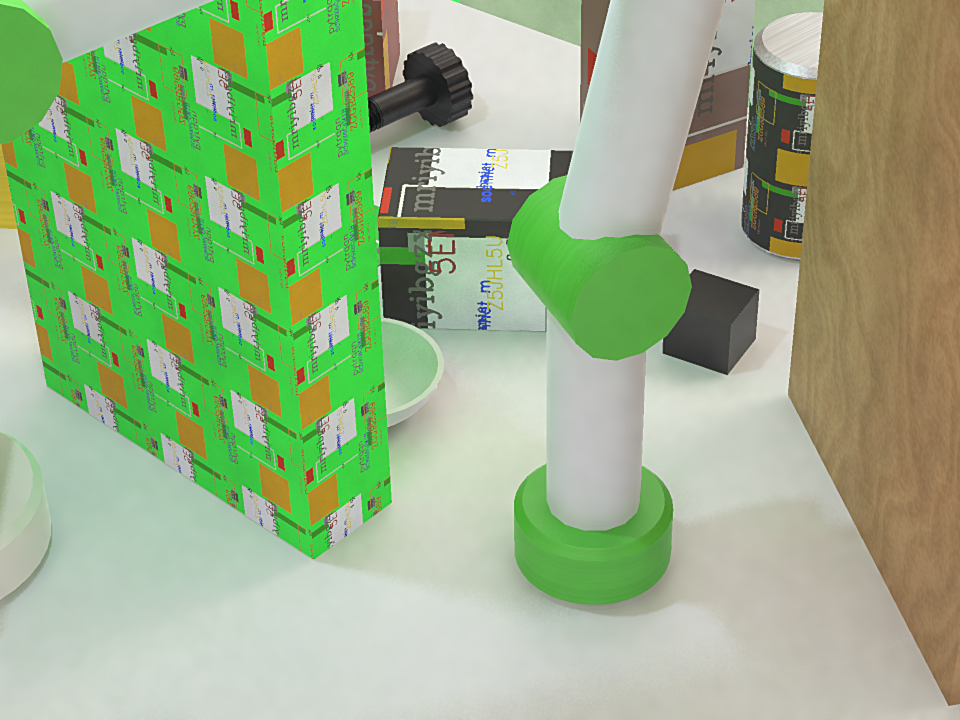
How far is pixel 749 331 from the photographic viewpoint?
3.574 ft

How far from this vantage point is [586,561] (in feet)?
3.053

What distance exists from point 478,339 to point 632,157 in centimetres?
29.7

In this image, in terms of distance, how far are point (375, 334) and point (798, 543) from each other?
22.1 centimetres

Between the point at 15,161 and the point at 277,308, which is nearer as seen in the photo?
the point at 277,308

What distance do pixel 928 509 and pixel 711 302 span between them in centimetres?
21.7

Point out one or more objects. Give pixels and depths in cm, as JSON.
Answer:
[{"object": "block", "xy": [714, 323], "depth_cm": 106.5}]

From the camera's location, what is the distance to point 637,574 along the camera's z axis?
3.092 feet

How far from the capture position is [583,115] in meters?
0.839

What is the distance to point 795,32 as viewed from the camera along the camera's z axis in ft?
3.642

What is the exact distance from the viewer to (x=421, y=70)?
1.257 metres

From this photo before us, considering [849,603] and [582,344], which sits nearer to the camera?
[582,344]

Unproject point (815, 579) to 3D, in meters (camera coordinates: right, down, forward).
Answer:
(0.153, 0.100, 0.962)

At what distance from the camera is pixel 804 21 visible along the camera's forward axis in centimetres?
111.9

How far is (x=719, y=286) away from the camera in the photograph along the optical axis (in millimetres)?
1085

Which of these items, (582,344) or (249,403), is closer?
(582,344)

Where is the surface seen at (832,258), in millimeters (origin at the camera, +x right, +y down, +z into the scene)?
(162, -47, 968)

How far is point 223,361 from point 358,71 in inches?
6.39
